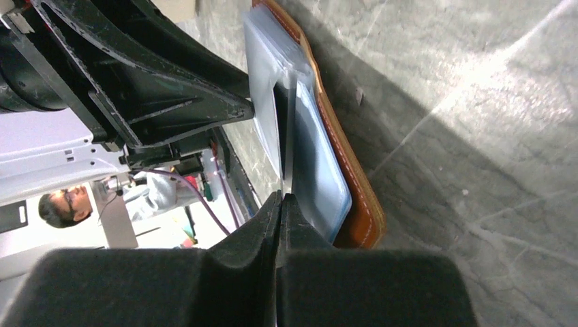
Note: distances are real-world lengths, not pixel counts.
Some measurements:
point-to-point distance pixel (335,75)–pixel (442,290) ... 11.8 centimeters
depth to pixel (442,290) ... 3.0 centimeters
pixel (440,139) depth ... 9.2 centimeters
